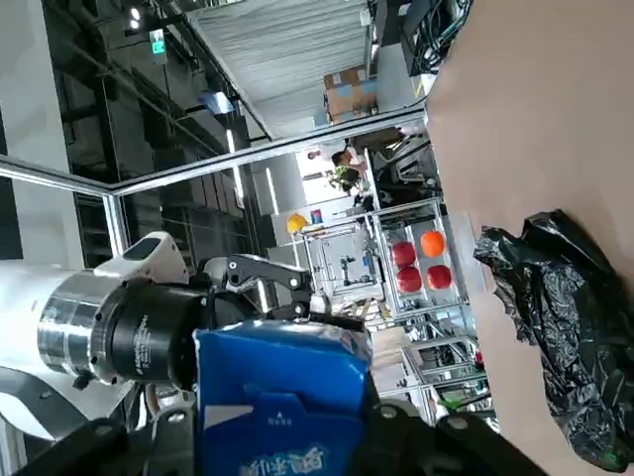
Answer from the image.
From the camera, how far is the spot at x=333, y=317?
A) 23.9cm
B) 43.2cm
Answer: A
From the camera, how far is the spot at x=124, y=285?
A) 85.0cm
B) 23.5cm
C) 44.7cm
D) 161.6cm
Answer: B
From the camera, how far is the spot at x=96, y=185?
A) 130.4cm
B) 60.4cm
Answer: A
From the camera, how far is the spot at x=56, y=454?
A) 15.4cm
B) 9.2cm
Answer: B
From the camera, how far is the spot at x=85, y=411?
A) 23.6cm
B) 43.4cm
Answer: A
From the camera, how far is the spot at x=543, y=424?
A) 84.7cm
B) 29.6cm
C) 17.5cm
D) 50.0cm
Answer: A
